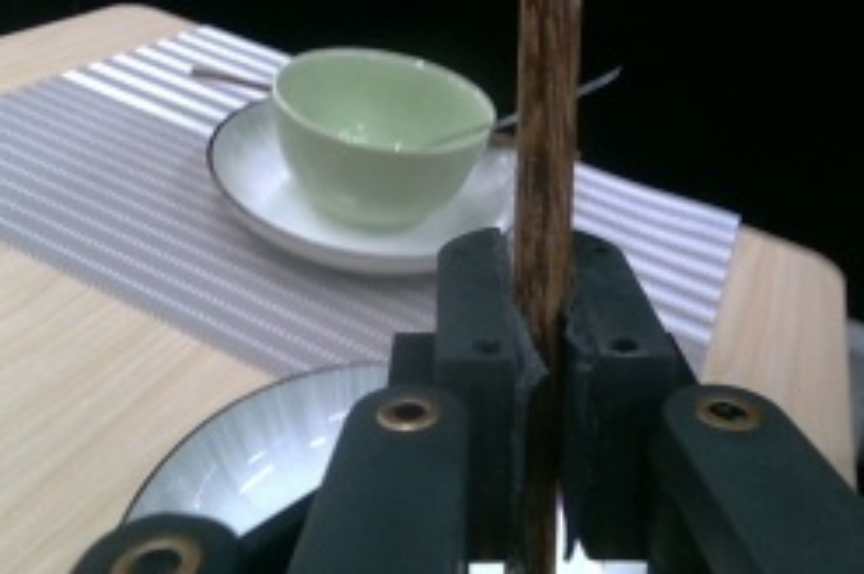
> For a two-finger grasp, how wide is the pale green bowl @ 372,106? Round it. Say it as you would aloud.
Ten centimetres.
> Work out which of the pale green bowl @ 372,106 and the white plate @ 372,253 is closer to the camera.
The white plate.
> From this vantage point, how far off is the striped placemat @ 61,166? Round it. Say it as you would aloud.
Forty-two centimetres.
